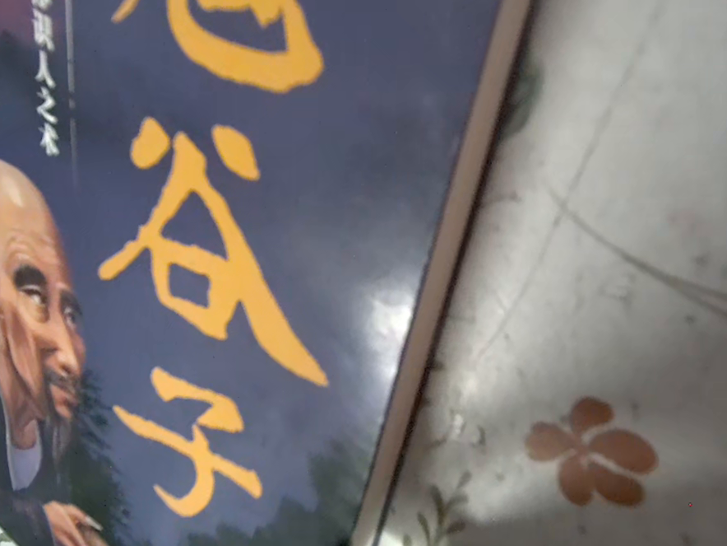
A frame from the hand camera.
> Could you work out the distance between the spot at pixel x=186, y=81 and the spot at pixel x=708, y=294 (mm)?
73 millimetres
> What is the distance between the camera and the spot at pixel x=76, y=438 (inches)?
5.1 inches
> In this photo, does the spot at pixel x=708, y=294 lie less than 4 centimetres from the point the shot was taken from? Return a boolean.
false
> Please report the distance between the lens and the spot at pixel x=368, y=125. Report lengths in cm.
6.7 centimetres
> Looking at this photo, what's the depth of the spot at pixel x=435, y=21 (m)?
0.060 metres
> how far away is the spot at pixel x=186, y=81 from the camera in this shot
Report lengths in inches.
3.2 inches
